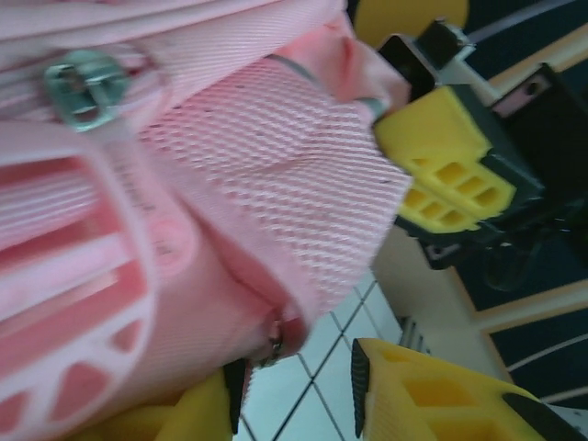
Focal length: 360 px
Q: How much distance separates the camera from point (176,352)? No need to be exact. Reply in plain English.
A: The depth of point (176,352) is 7 cm.
Q: Range to point (531,149)? No need to be exact. Reply in plain English.
A: From where the picture was taken, point (531,149) is about 16 cm away.
Q: Tell me if point (499,106) is farther away than point (435,387). Yes or no?
A: Yes
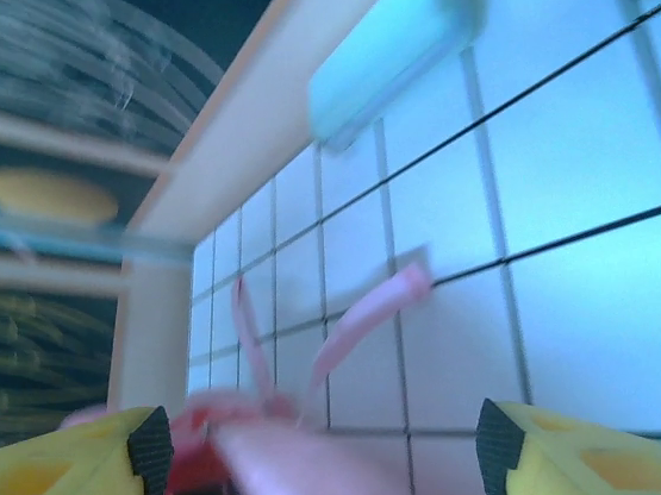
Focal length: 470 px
Q: How much distance separates the camera from point (650,447)? No need to be exact. Reply in plain English.
A: The depth of point (650,447) is 7 cm.
Q: Range to point (584,311)? No need to be exact. Reply in plain English.
A: From where the picture was taken, point (584,311) is about 25 cm away.
Q: Tell me if point (220,279) is farther away than point (362,113). Yes or no?
A: Yes
